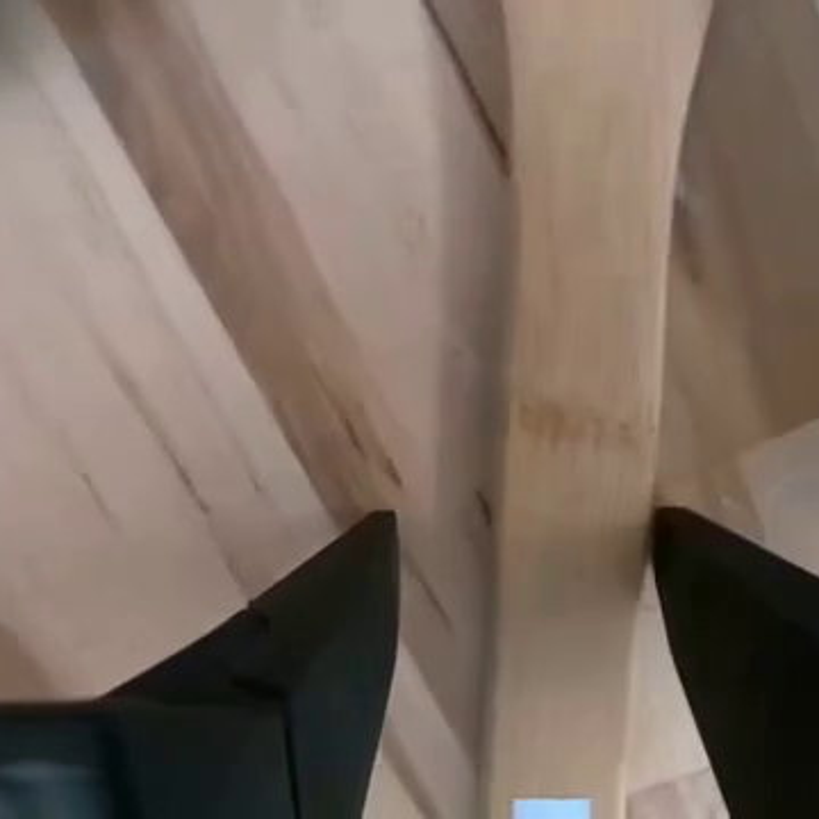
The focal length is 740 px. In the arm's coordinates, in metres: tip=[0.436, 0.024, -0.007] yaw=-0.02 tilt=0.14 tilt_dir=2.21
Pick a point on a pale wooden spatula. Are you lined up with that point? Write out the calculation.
Pale wooden spatula: pixel (604, 53)
Where the gripper would land: (540, 533)
Offset right in the image ≈ 0.007 m
Offset up in the image ≈ 0.065 m
Image right, in the arm's axes = (cos(yaw), sin(yaw)) = (cos(-0.02), sin(-0.02)) = (1.000, -0.020)
Image up, in the arm's axes = (-sin(yaw), cos(yaw)) = (0.020, 1.000)
Move = offset right · image right + offset up · image up = 0.007 · (1.000, -0.020) + 0.065 · (0.020, 1.000) = (0.008, 0.065) m
Target = tip + move = (0.436, 0.024) + (0.008, 0.065) = (0.444, 0.089) m
Length of the move = √(0.008² + 0.065²) = 0.065 m
Lined up (within 0.02 m)? 0.065 ≥ 0.02, so no
